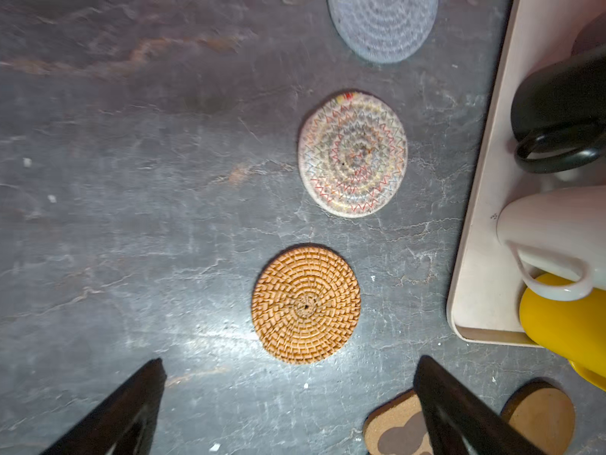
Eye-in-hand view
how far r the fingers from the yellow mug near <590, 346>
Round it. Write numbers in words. Thirty-one centimetres
